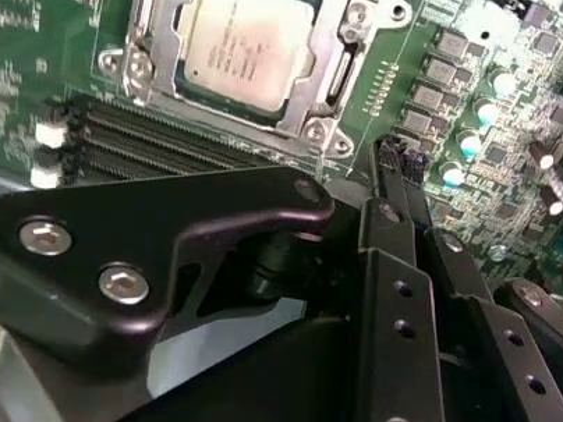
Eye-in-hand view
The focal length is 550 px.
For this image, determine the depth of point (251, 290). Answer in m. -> Depth: 0.112 metres.
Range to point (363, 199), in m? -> That's 0.133 metres.
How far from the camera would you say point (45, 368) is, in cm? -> 7.2 centimetres, roughly.
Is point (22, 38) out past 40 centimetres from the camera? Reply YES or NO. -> NO
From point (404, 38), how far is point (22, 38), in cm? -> Somewhere around 14.3 centimetres.
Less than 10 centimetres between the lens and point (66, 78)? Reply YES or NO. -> NO
